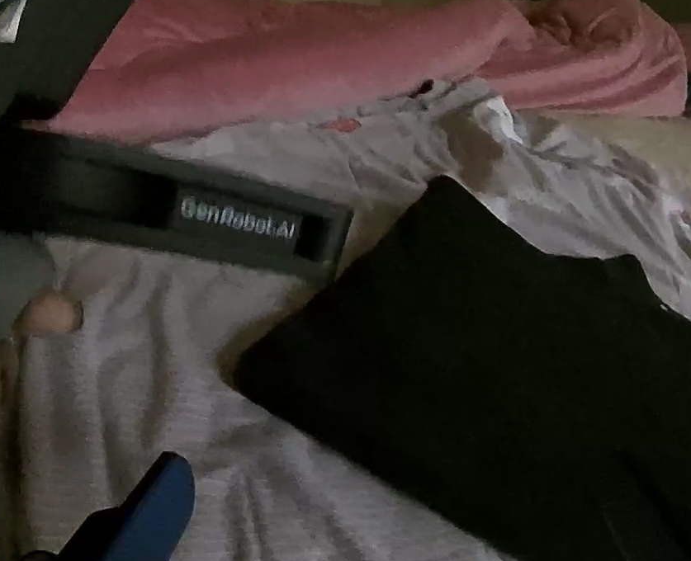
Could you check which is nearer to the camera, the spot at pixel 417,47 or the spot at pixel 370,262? the spot at pixel 370,262
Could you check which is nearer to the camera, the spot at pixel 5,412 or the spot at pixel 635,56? the spot at pixel 5,412
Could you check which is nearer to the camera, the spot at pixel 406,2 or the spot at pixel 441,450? the spot at pixel 441,450
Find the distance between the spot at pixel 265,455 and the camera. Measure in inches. roughly 8.1 inches
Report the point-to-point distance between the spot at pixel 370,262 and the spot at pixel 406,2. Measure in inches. roughly 105.4 inches
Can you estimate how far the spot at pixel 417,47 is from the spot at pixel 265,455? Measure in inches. roughly 25.5 inches
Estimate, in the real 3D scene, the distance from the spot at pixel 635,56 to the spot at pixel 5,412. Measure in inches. roughly 52.5 inches
